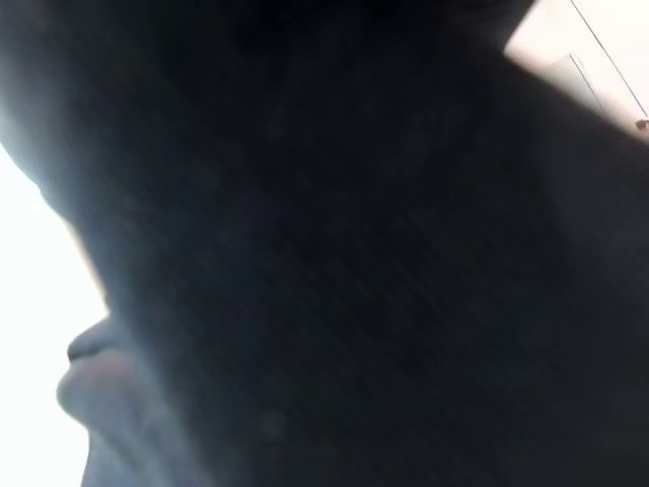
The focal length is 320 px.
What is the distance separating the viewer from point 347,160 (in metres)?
0.054

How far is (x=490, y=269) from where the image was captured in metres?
0.051

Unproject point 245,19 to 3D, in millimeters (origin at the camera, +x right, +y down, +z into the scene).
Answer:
(-9, -35, 47)

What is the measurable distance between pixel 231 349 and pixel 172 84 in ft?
0.136

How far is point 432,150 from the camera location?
0.177 feet

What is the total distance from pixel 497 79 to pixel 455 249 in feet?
0.097

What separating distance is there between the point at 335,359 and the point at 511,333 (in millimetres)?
27

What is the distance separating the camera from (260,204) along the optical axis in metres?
0.055

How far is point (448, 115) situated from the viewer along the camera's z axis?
5.4 cm

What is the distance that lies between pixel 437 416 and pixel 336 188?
0.124 feet

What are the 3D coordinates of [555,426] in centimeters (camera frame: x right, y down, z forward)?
(3.4, 2.3, 4.4)

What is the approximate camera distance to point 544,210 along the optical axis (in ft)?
0.171

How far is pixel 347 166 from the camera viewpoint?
0.178 feet

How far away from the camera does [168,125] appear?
0.049 metres

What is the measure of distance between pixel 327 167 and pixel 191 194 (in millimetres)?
24

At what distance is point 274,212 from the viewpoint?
0.054 m

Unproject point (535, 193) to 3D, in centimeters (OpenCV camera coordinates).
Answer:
(3.7, -1.1, 5.2)

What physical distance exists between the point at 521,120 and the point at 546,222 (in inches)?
0.69
